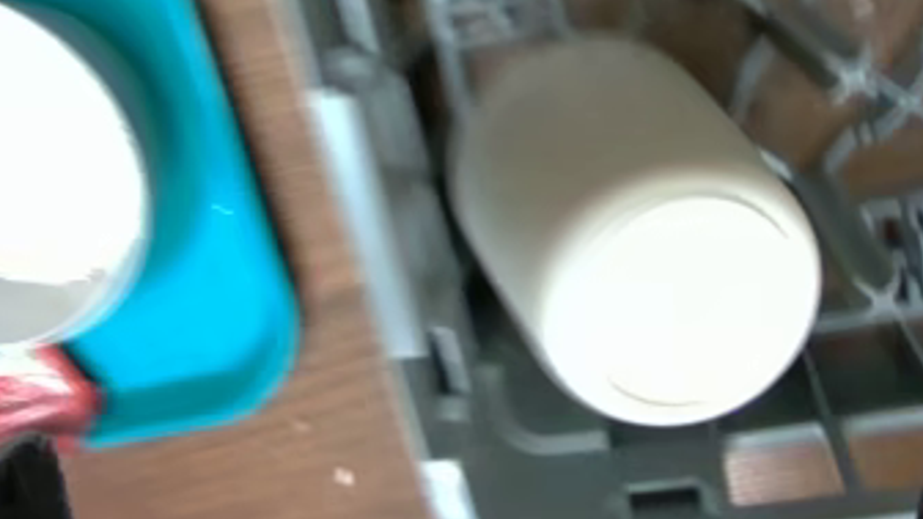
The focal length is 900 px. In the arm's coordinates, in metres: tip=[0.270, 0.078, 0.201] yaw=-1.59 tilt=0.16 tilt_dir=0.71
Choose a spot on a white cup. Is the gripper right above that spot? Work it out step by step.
White cup: pixel (635, 229)
Where the gripper would land: (536, 209)
Offset right in the image ≈ 0.018 m
Offset up in the image ≈ 0.001 m
Image right, in the arm's axes = (cos(yaw), sin(yaw)) = (cos(-1.59), sin(-1.59)) = (-0.019, -1.000)
Image up, in the arm's axes = (-sin(yaw), cos(yaw)) = (1.000, -0.019)
Move = offset right · image right + offset up · image up = 0.018 · (-0.019, -1.000) + 0.001 · (1.000, -0.019) = (0.001, -0.018) m
New position = tip + move = (0.270, 0.078) + (0.001, -0.018) = (0.271, 0.060) m
Distance to move = √(0.001² + (-0.018)²) = 0.018 m
Lined up (within 0.02 m)? 0.018 < 0.02, so yes
